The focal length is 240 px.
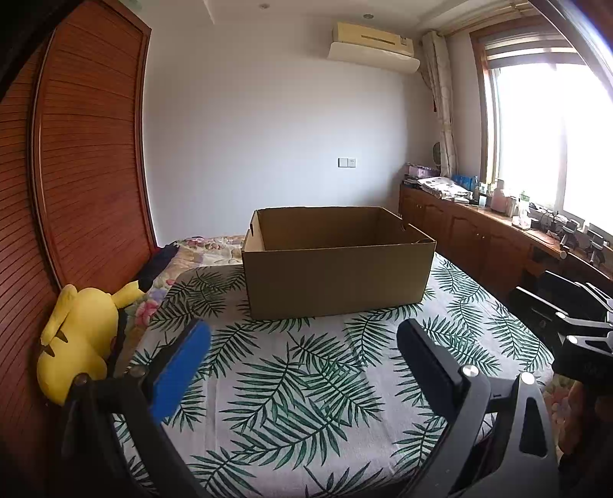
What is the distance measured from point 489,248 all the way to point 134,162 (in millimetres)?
2127

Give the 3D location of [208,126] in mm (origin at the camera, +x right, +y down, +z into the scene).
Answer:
(-863, -1148, 1767)

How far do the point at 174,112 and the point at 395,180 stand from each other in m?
2.281

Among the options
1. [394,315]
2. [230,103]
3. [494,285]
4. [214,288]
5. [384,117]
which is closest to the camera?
[394,315]

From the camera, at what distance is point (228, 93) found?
5.452 ft

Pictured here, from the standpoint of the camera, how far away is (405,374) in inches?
10.21

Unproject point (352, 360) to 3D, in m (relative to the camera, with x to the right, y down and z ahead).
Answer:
(0.064, 0.143, 0.290)

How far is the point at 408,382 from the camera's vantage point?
24.6cm

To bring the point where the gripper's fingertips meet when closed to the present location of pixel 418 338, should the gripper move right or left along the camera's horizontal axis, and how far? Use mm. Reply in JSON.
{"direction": "right", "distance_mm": 50}

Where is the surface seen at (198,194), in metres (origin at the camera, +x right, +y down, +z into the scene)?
(-1.001, -0.568, 2.016)

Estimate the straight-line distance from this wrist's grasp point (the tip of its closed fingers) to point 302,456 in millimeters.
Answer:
167

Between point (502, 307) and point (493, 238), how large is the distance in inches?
44.21

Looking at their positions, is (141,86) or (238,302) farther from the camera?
(141,86)

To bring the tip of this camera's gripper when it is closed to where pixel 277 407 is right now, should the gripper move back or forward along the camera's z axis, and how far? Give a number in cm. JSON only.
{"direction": "forward", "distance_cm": 9.4}

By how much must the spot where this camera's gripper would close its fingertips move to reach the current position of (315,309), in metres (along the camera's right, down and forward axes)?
(0.018, 0.053, 0.239)

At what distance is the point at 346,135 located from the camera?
6.529 feet

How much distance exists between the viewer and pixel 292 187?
2.135 metres

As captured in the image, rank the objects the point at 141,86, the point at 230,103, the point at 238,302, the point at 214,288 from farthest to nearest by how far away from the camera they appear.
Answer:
the point at 230,103 → the point at 141,86 → the point at 214,288 → the point at 238,302

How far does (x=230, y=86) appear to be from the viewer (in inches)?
64.33

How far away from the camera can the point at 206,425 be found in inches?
7.52

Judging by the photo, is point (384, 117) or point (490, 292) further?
point (384, 117)

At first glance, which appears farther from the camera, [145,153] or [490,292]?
[145,153]

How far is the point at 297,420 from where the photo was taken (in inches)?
8.22

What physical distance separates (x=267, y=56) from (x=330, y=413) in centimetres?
241.3

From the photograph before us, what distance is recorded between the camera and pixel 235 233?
2239 mm

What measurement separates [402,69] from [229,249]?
2314 mm

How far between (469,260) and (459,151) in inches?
42.61
